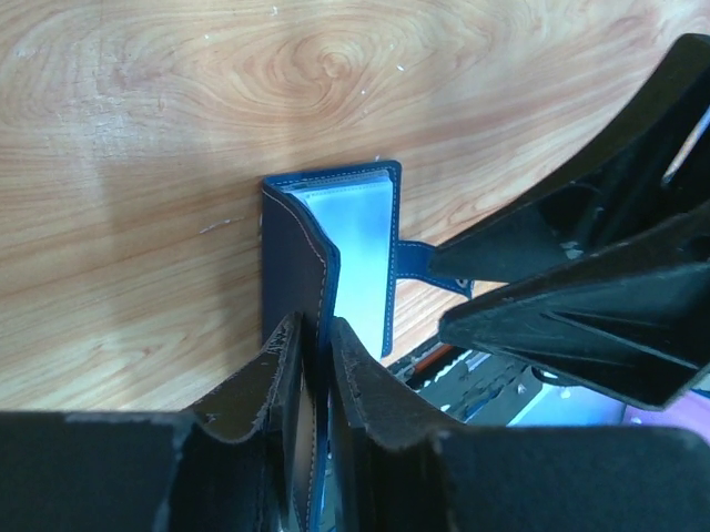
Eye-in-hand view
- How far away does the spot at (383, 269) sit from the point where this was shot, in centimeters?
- 23.2 cm
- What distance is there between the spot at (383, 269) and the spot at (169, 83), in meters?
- 0.126 m
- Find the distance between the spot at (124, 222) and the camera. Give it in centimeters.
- 15.0 cm
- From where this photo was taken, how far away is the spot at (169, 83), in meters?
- 0.147 m
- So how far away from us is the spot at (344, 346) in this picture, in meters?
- 0.114 m
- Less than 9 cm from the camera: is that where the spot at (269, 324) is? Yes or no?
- no
